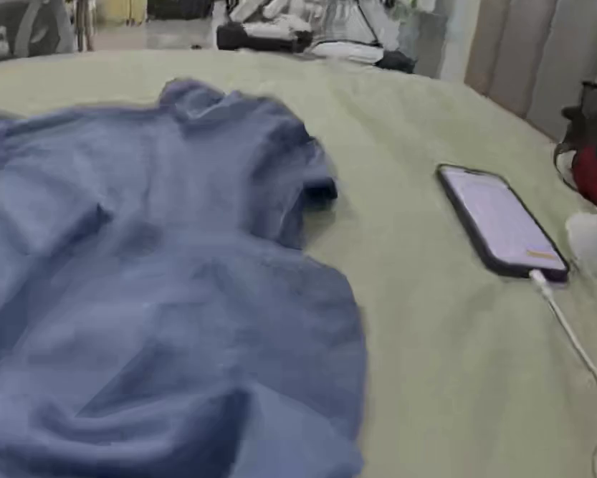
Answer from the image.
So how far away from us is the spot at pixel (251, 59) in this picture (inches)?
33.2
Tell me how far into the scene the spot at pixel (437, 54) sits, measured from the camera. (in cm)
280.2
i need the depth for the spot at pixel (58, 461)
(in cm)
10.8
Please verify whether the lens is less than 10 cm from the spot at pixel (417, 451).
No
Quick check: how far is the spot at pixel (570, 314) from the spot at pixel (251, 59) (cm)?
80.0
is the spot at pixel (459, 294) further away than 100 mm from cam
Yes
